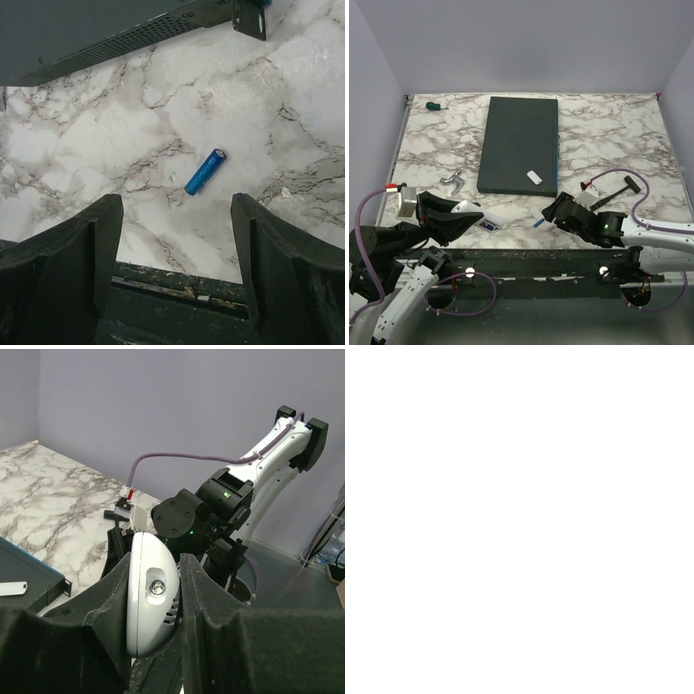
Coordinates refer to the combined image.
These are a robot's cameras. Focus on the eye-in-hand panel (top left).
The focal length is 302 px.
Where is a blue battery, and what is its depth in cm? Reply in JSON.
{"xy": [205, 172], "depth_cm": 21.9}
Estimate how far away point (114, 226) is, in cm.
13.1
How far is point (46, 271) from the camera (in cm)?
6.9
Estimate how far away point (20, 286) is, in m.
0.059
